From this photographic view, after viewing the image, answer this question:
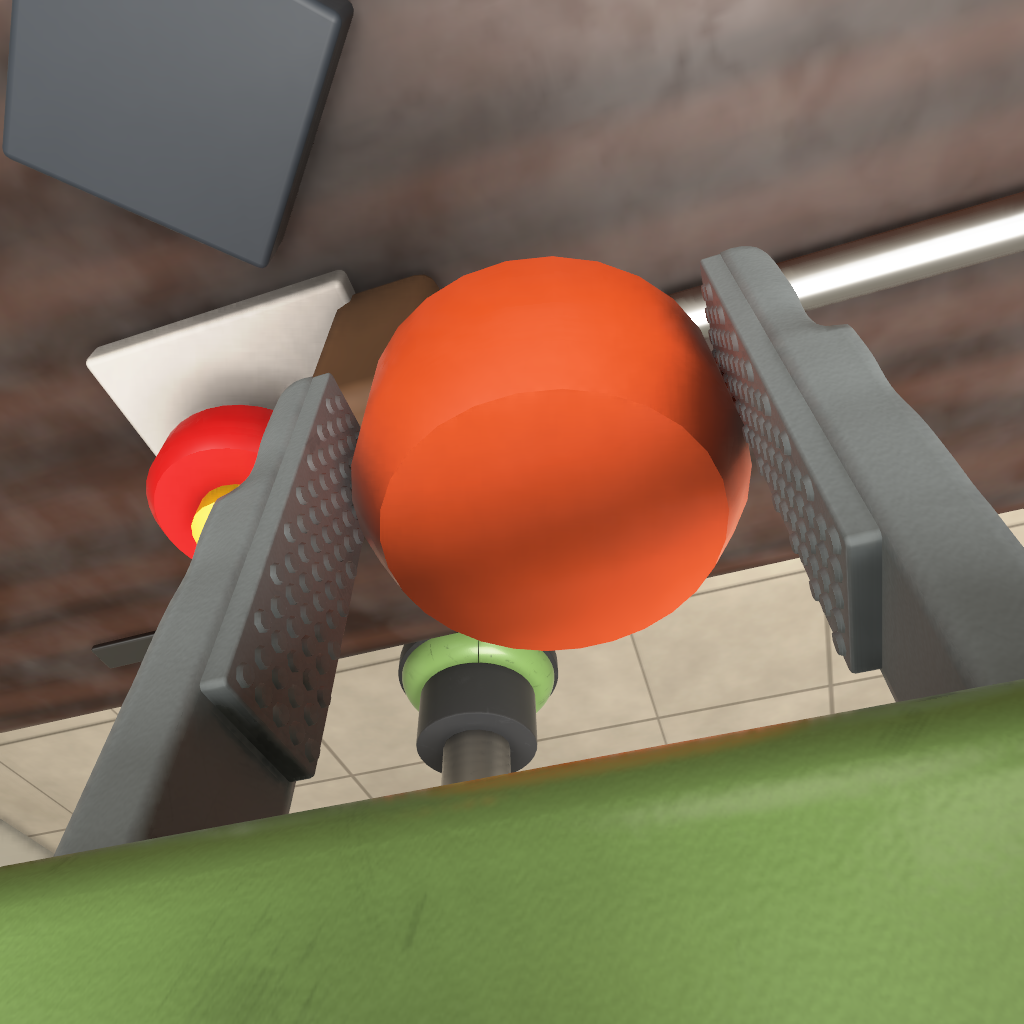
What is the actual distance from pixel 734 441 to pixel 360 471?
0.059 metres

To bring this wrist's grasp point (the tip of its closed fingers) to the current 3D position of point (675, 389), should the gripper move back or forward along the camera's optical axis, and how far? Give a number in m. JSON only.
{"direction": "back", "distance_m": 0.035}

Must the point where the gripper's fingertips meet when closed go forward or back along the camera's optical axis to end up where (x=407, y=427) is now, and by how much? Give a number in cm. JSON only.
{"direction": "back", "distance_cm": 3.2}

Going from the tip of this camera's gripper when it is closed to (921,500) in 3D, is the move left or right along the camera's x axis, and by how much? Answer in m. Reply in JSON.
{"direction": "right", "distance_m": 0.037}

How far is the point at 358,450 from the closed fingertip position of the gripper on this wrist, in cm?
4.0

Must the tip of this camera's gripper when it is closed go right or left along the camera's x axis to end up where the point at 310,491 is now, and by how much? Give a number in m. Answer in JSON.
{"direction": "left", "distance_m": 0.034}

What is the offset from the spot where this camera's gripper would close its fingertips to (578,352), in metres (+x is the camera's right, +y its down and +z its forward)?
(0.007, 0.008, -0.038)

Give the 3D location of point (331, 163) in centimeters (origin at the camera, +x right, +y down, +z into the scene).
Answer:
(-6.8, -13.1, 28.2)

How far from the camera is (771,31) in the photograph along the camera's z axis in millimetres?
257

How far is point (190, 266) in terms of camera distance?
1.007ft

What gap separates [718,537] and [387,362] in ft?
0.202

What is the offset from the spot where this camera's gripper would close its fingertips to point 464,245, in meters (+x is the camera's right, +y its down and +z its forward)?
(-0.021, -0.077, 0.160)

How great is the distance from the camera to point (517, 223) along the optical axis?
0.977ft

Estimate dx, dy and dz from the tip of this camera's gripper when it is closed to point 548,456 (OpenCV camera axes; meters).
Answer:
(0.003, 0.022, -0.032)

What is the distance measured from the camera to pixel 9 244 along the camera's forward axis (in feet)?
0.984

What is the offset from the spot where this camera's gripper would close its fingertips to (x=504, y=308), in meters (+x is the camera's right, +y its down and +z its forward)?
(-0.003, 0.000, -0.032)

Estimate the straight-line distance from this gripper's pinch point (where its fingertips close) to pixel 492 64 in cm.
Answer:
17.3

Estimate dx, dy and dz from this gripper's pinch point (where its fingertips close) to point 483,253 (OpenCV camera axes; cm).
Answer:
(-1.4, -7.5, 16.2)

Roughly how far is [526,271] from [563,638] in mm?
64

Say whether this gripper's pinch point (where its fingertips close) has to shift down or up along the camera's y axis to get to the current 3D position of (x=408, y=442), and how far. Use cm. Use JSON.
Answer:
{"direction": "down", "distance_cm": 2.0}
